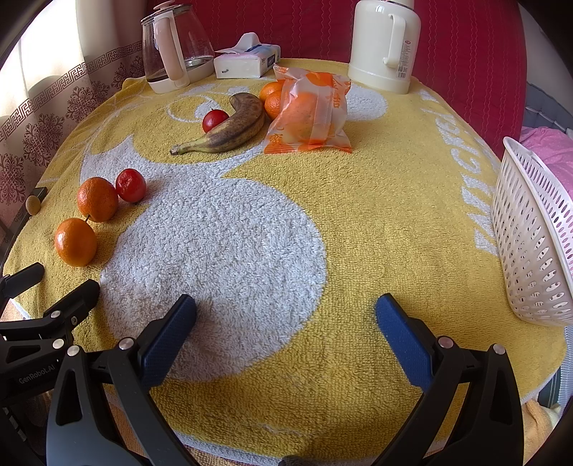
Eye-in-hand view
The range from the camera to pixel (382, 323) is 96 mm.
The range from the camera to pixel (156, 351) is 65 mm.
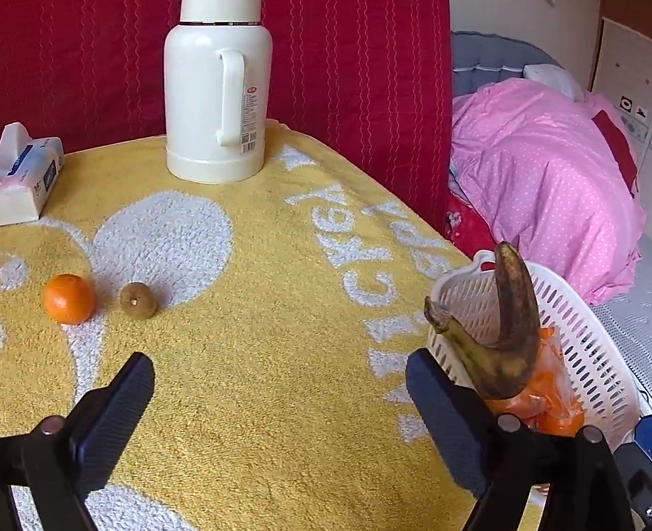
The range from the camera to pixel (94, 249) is 249 mm.
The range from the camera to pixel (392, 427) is 194 mm.
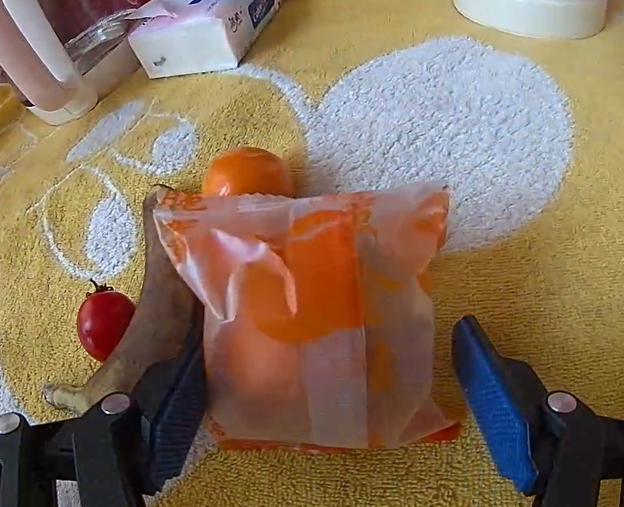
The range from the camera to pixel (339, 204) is 88 mm.
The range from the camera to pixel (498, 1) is 206 mm.
